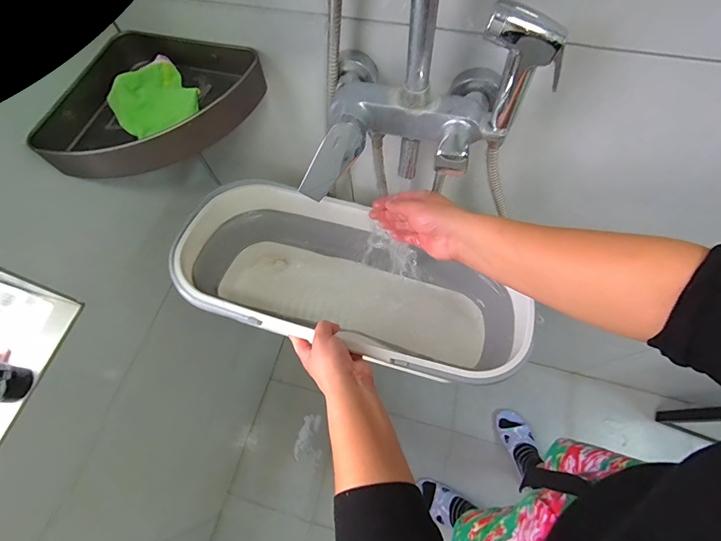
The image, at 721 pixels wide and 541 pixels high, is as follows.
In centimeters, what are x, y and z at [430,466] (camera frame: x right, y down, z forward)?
(25.3, 70.9, 129.2)

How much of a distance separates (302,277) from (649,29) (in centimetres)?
62.0

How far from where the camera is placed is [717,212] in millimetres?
496

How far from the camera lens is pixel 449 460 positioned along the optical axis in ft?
4.268

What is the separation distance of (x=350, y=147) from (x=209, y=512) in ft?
5.073

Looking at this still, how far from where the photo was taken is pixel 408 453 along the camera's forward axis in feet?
4.280

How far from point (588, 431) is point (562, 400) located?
0.129 m

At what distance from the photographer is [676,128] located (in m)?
0.413

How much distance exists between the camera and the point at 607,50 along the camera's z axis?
0.346m

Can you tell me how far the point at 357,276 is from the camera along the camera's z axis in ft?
2.313

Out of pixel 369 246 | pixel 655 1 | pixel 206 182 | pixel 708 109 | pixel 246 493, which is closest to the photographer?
pixel 655 1

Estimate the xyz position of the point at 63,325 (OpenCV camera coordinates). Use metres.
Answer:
(-0.437, 0.081, 0.525)

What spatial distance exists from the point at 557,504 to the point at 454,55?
0.568m

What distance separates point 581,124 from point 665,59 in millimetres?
97

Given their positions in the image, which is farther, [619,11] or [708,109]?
[708,109]

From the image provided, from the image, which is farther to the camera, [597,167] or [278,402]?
[278,402]

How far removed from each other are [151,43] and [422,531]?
26.77 inches

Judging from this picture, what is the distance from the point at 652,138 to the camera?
0.434 meters

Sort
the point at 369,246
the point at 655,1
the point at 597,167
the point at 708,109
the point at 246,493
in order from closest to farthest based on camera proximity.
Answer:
the point at 655,1, the point at 708,109, the point at 597,167, the point at 369,246, the point at 246,493

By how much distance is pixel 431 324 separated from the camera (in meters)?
0.675

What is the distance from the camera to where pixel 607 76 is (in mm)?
367

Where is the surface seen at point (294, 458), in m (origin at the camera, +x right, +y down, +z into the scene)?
(-0.255, 0.730, 1.389)

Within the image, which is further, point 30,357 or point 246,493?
point 246,493
